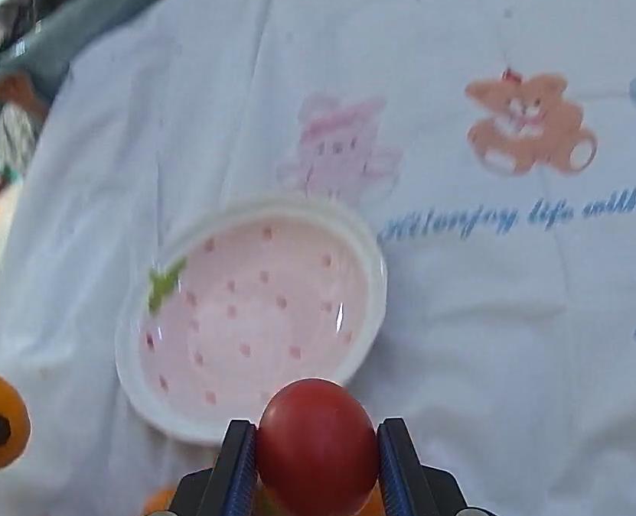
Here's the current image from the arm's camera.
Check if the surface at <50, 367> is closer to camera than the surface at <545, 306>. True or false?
false
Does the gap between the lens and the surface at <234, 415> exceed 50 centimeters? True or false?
false
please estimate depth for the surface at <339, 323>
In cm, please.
I'd estimate 30.9 centimeters.
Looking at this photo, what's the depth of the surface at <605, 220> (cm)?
27.2 centimeters from the camera.
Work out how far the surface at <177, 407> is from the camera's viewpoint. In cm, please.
It's about 29.0 centimeters away.
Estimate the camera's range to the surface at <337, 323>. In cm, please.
The depth is 31.1 centimeters.
